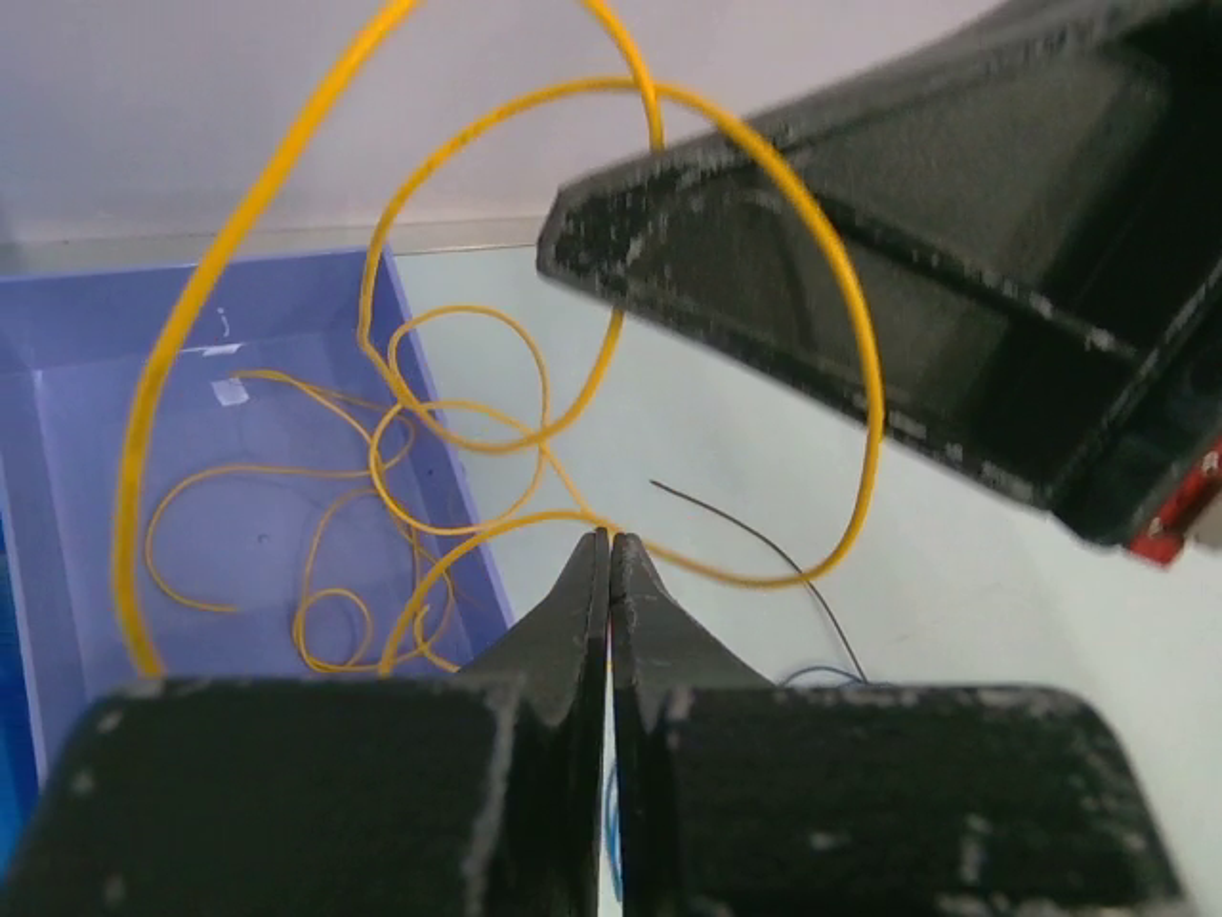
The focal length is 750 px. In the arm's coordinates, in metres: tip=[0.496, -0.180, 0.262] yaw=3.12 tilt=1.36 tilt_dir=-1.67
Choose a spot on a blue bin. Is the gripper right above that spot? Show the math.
Blue bin: at (79, 335)
Where the gripper would land: (443, 720)
Error right in the image ≈ -0.185 m
Error up in the image ≈ 0.156 m
Image right, in the arm's axes = (cos(yaw), sin(yaw)) = (cos(3.12), sin(3.12)) = (-1.000, 0.022)
Image up, in the arm's axes = (-sin(yaw), cos(yaw)) = (-0.022, -1.000)
Move = error right × image right + error up × image up = -0.185 × (-1.000, 0.022) + 0.156 × (-0.022, -1.000) = (0.182, -0.160) m
Target = tip + move = (0.496, -0.180) + (0.182, -0.160) = (0.678, -0.340) m
Distance to move = √(0.182² + (-0.160)²) = 0.242 m
Lined up (within 0.02 m)? 0.242 ≥ 0.02, so no
